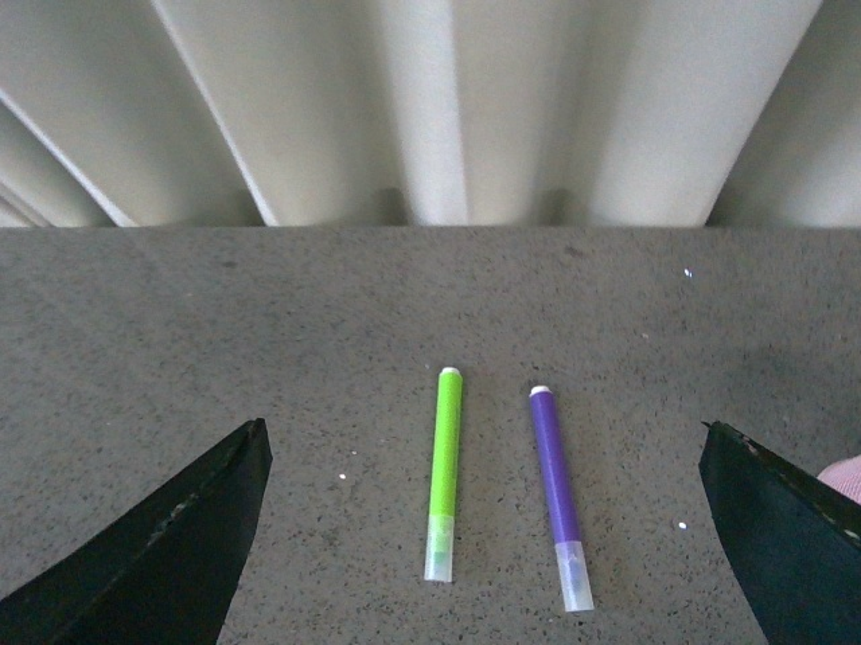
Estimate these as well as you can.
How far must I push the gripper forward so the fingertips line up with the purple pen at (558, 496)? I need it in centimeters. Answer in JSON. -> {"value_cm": 14.7}
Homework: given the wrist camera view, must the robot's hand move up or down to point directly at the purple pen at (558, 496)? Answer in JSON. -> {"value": "down"}
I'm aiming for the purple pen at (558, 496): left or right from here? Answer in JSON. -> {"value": "right"}
